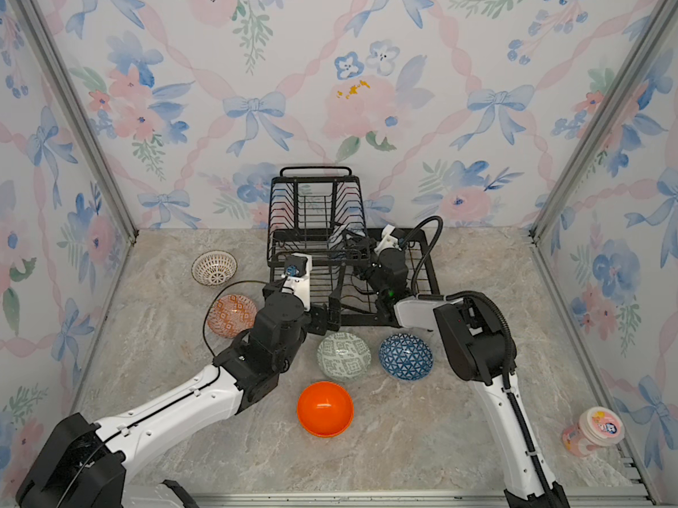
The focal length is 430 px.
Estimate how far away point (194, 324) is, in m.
1.035
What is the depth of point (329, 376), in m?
0.920
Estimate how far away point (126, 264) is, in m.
1.215
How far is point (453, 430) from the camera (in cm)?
87.7
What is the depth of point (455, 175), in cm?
111.6
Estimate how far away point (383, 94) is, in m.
0.951
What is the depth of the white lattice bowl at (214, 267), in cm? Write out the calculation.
Edge pixels: (191, 267), (237, 267)
Actual size ≈ 11.7 cm
Size in pixels = 237 − 191 = 46 px
Distance from the camera = focal length × actual size ÷ size in pixels = 430 × 11.7 ÷ 46 = 109.4 cm
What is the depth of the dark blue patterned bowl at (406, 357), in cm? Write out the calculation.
Edge pixels: (378, 357), (433, 357)
Actual size ≈ 12.0 cm
Size in pixels = 433 − 378 = 55 px
Distance from the camera = focal length × actual size ÷ size in pixels = 430 × 12.0 ÷ 55 = 93.8 cm
